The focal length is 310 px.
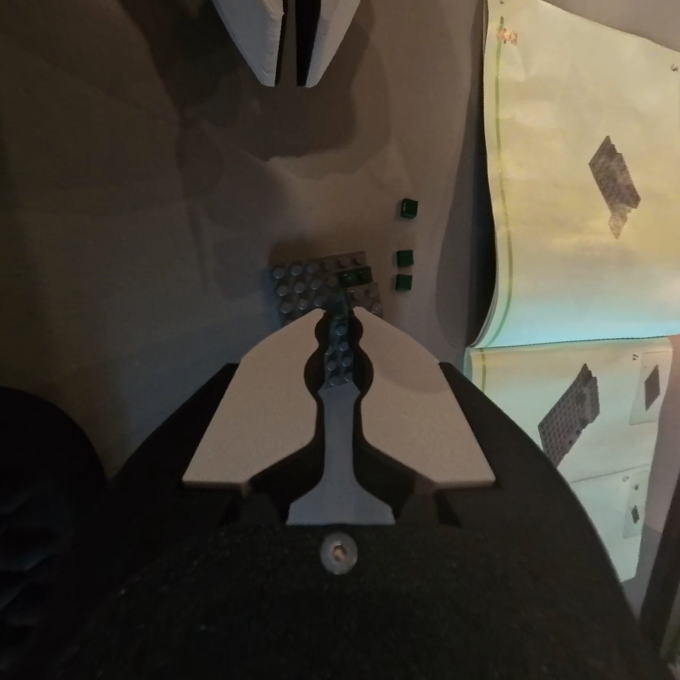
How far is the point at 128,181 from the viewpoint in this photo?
124 millimetres

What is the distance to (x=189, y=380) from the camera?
0.465 feet

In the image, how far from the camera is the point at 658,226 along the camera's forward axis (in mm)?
191

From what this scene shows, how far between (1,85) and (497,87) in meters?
0.21

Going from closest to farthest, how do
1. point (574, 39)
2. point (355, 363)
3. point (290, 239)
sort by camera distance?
point (355, 363)
point (290, 239)
point (574, 39)

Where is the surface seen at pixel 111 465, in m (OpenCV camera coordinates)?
(-0.099, 0.054, 0.137)

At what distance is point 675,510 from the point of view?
0.896 feet

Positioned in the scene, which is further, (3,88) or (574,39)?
(574,39)

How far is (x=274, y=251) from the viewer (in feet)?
0.47

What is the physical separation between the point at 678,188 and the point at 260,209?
0.864 feet

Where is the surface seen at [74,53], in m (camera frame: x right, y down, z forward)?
(-0.099, -0.107, 0.113)

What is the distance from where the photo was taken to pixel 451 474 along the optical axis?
0.07 m

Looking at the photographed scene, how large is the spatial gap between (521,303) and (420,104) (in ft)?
0.37

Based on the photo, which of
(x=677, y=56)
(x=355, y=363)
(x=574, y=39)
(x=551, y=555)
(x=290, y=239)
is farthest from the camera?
(x=677, y=56)

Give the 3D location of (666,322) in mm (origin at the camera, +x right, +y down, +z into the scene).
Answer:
(215, -12, 207)

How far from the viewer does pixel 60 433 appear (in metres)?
0.12

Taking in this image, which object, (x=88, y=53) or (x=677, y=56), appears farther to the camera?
(x=677, y=56)

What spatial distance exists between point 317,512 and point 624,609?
0.470 ft

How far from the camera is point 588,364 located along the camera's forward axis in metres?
0.21

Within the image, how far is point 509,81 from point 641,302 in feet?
0.50

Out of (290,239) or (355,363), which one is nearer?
(355,363)

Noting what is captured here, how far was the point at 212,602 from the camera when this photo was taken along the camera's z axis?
4.5cm
